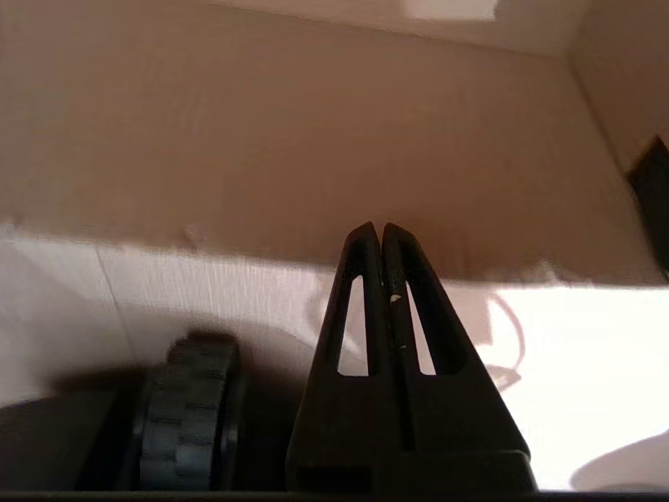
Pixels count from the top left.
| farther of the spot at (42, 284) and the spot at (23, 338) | the spot at (23, 338) |
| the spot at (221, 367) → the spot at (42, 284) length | 0.17m |
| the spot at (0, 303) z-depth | 0.41m |
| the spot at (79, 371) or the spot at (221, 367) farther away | the spot at (79, 371) |
